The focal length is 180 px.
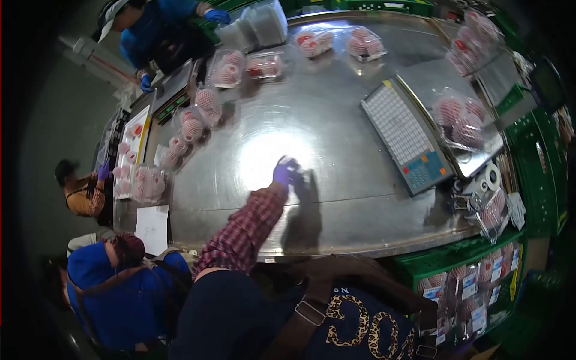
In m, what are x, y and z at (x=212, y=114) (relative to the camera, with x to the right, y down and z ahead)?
(-0.343, -0.271, 0.628)

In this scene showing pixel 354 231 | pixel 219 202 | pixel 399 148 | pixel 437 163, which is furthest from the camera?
pixel 219 202

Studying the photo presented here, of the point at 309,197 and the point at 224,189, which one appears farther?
the point at 224,189

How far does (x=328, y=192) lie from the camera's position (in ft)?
1.778

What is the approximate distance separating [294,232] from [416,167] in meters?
0.405

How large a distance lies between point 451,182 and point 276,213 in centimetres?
52.0

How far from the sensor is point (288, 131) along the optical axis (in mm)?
622

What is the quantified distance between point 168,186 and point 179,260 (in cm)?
38.1

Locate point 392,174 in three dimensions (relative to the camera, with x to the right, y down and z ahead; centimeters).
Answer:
(28.0, -2.8, 50.6)

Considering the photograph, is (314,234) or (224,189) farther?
(224,189)

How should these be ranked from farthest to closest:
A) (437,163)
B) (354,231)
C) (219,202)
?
(219,202) → (354,231) → (437,163)

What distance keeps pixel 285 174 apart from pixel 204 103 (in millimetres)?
439

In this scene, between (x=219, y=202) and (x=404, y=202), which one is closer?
(x=404, y=202)

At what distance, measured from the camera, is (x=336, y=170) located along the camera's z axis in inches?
21.60

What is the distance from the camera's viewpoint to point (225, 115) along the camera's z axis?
68.2 centimetres

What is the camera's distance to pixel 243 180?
618 mm

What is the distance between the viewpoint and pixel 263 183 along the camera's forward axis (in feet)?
1.990

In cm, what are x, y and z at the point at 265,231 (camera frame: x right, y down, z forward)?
(-7.6, 10.5, 38.5)

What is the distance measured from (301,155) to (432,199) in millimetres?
444

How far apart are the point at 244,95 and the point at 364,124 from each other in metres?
0.504

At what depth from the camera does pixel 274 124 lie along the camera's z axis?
25.26 inches

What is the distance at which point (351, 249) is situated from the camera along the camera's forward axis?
1.653ft

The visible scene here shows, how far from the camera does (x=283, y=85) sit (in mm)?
673
